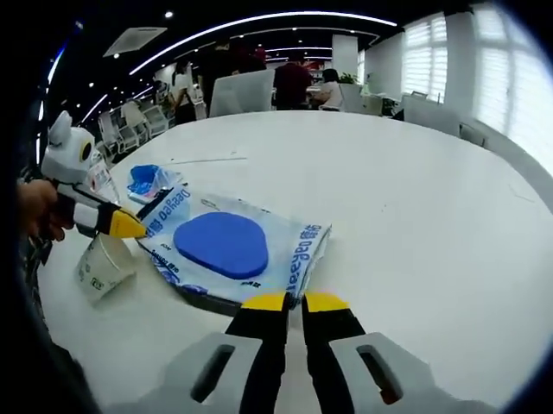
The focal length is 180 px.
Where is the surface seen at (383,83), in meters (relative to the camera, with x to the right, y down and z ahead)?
(2.248, -3.131, 3.249)

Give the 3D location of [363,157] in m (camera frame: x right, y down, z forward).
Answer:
(0.166, -0.124, 0.387)

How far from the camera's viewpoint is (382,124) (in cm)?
69.7

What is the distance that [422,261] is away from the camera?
17.5 centimetres

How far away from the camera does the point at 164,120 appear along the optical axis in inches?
90.83

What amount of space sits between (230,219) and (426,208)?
11.90 inches

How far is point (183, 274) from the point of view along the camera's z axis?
0.154m

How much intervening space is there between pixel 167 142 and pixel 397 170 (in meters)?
0.841

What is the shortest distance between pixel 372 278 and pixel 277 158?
0.303 m

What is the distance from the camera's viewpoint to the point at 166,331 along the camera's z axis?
0.389ft

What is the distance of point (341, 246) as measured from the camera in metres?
0.201

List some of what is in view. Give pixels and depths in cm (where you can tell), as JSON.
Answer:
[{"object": "clear plastic packet", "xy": [154, 182]}, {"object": "small clear cup", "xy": [104, 263]}, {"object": "coiled black cable", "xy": [200, 299]}, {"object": "white table", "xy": [415, 190], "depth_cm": 28.8}]

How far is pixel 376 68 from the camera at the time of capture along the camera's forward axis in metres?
3.383

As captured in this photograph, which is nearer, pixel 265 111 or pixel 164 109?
pixel 265 111

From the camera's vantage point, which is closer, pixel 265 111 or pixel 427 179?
pixel 427 179

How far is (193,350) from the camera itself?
4.6 centimetres

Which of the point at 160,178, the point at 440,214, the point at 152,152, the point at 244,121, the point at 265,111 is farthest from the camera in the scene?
the point at 265,111

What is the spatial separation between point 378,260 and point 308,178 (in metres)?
0.185
